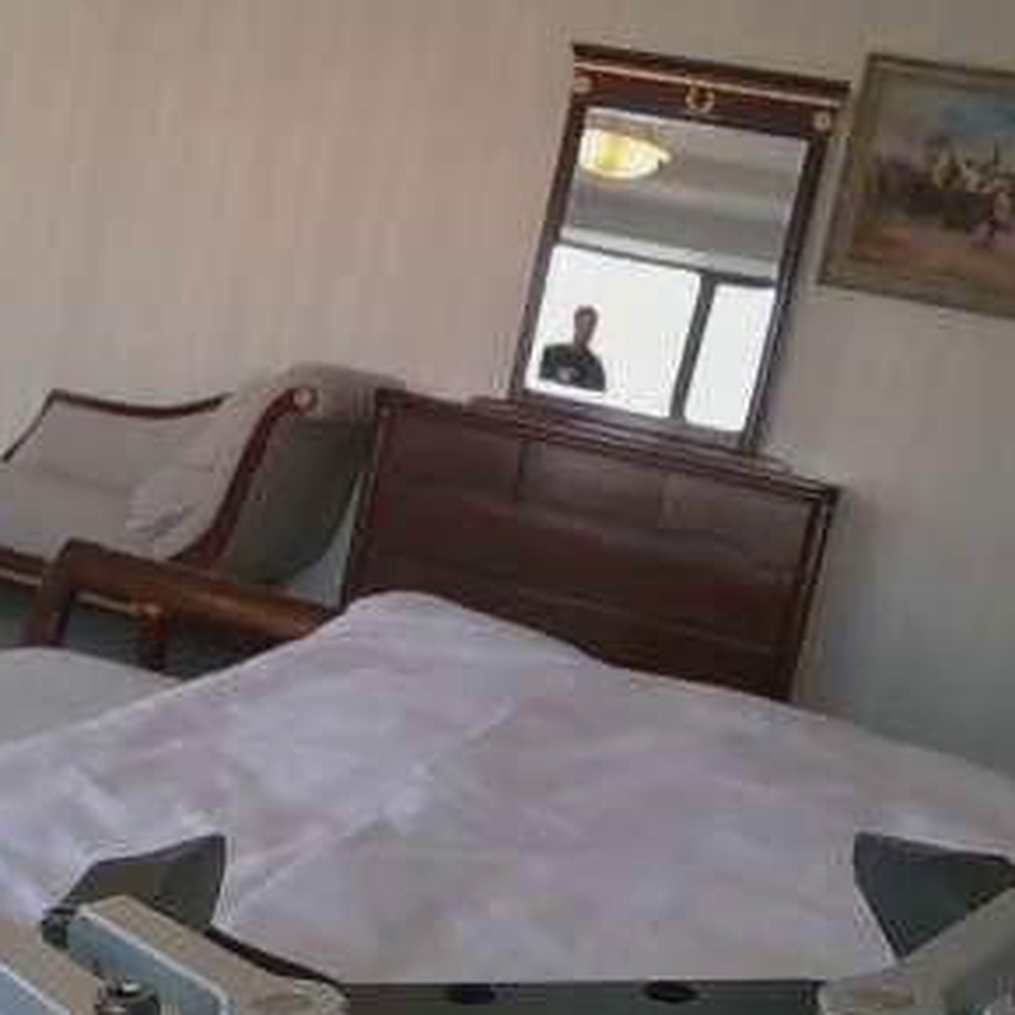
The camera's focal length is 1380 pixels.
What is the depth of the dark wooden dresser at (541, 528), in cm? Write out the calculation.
Physical span ≈ 110.5 cm
Opposite edges: (364, 489), (815, 590)
Apparent span = √((815 - 364)² + (590 - 489)²) = 462 px
Distance = focal length × physical span / apparent span = 1380 × 110.5 / 462 = 330.1 cm
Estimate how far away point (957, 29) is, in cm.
341.6
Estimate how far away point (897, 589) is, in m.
3.531
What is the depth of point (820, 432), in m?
3.562
